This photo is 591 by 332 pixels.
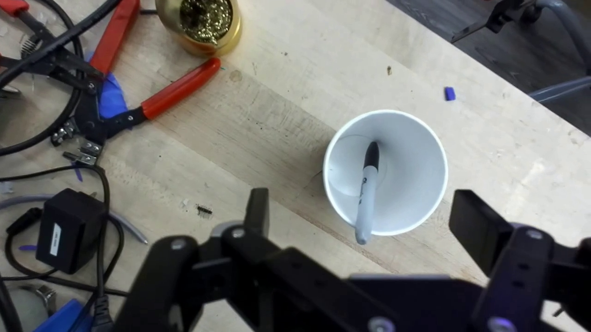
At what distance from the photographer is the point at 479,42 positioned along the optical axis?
128.6cm

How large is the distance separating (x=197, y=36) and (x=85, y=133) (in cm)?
14.6

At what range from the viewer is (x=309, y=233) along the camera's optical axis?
34.7cm

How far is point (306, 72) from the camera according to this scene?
338 millimetres

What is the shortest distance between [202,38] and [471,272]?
0.35 metres

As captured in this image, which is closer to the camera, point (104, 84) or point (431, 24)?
point (104, 84)

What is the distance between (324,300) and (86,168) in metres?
0.32

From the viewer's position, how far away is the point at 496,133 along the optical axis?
0.35 meters

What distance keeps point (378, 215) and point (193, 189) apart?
0.18 m

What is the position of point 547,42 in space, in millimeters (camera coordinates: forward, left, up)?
(1286, -947, 471)

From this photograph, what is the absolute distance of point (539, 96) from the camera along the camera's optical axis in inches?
46.01

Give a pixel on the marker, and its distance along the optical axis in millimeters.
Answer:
(368,191), 254 millimeters

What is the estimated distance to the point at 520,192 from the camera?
1.155ft

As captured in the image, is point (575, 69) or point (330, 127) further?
point (575, 69)

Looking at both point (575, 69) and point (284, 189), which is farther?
point (575, 69)

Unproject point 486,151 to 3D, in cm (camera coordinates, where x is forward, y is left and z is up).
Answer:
(34.9, -19.5, 1.6)

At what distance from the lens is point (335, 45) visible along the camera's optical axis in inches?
13.30

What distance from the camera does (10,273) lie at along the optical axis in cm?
33.5
